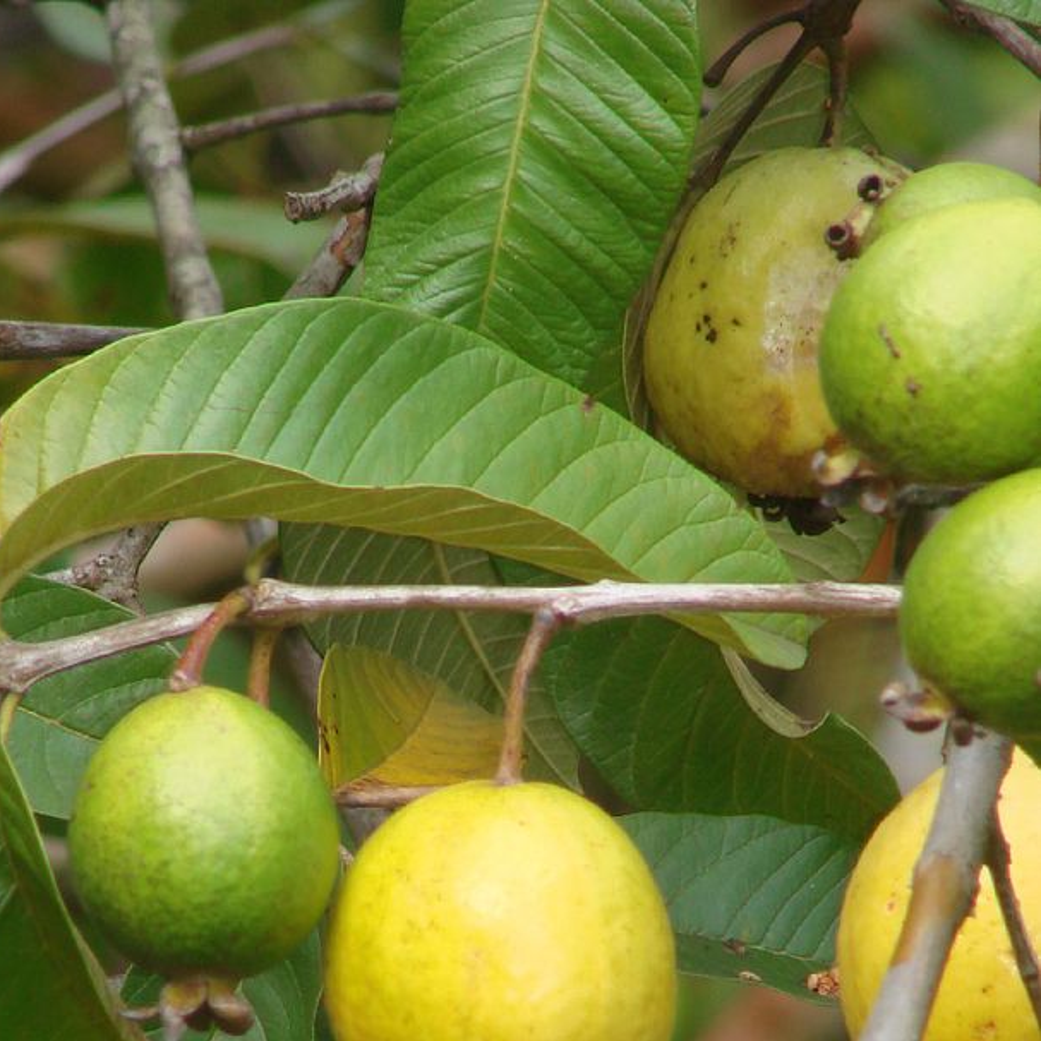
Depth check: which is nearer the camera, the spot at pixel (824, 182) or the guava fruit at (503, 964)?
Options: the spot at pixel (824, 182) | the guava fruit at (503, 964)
the guava fruit at (503, 964)

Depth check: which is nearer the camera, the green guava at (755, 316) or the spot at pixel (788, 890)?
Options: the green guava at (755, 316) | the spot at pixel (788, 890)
the green guava at (755, 316)

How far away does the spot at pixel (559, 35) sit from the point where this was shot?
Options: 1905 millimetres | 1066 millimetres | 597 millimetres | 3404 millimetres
597 millimetres

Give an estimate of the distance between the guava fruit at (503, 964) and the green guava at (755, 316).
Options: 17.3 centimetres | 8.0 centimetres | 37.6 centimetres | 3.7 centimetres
17.3 centimetres

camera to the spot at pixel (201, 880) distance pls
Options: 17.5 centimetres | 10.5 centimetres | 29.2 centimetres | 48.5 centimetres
48.5 centimetres

